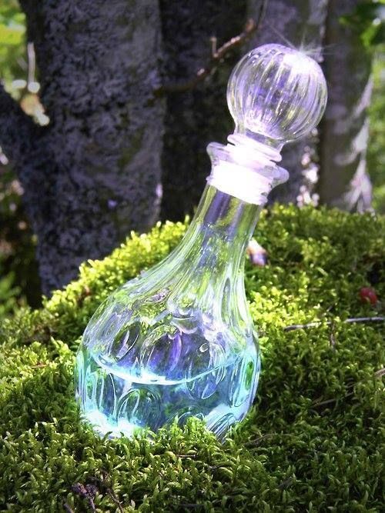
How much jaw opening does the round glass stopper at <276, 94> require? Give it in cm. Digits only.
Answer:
4.5
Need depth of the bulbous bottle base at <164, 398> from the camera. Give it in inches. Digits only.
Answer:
16.0
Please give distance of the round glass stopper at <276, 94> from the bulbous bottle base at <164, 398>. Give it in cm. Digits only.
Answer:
14.6
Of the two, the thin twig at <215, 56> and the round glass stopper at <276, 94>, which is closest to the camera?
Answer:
round glass stopper
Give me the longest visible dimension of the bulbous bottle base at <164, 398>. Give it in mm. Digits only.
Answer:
81
